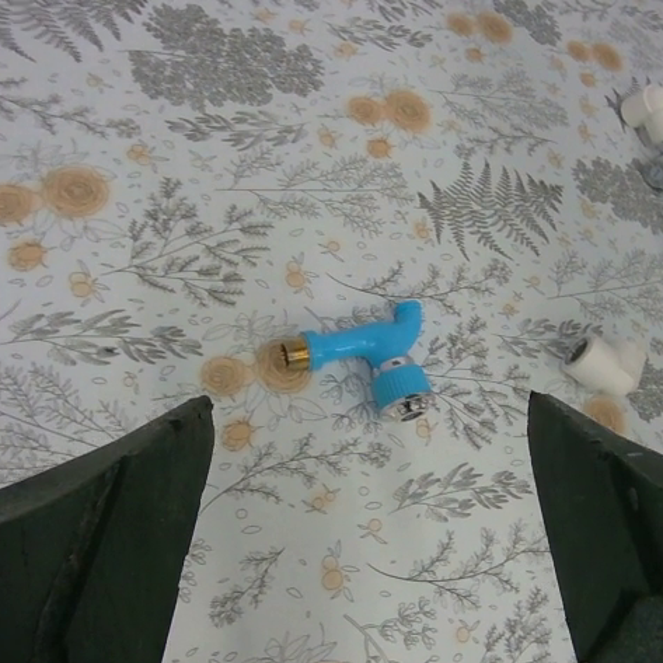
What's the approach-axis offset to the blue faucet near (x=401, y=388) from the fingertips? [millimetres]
124
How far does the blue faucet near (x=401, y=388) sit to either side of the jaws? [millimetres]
18 to the right
